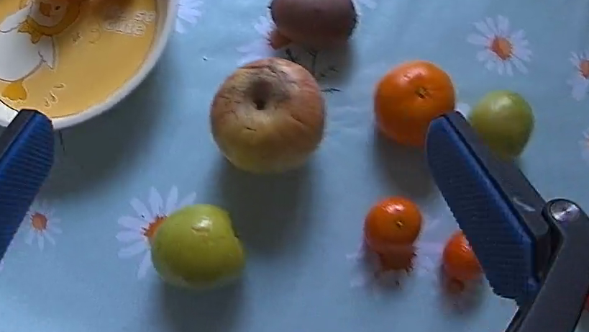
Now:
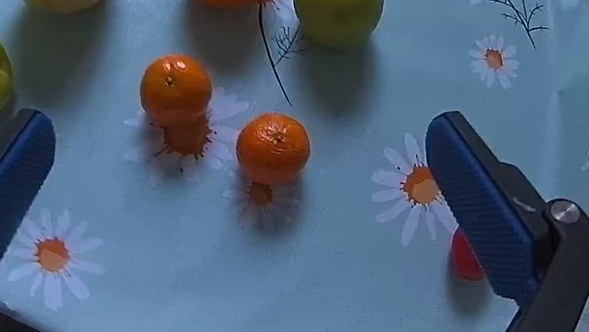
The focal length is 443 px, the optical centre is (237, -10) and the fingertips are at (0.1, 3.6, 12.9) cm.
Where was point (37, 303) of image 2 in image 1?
out of view
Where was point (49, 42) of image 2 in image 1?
[263, 200]
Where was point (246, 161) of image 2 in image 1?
[452, 266]
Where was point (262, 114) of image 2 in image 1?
[458, 228]
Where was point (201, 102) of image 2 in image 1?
[417, 232]
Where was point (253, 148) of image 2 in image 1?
[459, 257]
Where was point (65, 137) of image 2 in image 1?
[297, 281]
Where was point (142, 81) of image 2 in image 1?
[365, 224]
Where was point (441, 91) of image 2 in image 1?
[562, 180]
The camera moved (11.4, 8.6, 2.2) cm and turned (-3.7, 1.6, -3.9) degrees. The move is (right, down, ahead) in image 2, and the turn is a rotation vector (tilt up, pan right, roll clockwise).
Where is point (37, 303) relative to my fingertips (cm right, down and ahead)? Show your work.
In image 1: out of view, so can't triangulate
Estimated depth: about 16.8 cm
Right of the camera: about -10.3 cm
Down from the camera: about 16.1 cm
Offset = (right, down, depth) - fingertips = (-10.3, 16.1, 16.8) - (0.1, 3.6, 12.9) = (-10.4, 12.5, 3.9) cm
Would the fingertips close on that exact spot? no
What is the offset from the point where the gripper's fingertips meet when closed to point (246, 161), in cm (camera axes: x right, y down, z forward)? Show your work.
In image 1: (452, 266)
Lens distortion: too large to triangulate
Estimated depth: about 20.1 cm
Right of the camera: about 0.4 cm
Down from the camera: about 8.2 cm
Offset = (right, down, depth) - fingertips = (0.4, 8.2, 20.1) - (0.1, 3.6, 12.9) = (0.3, 4.6, 7.2) cm
Would the fingertips close on that exact spot? no
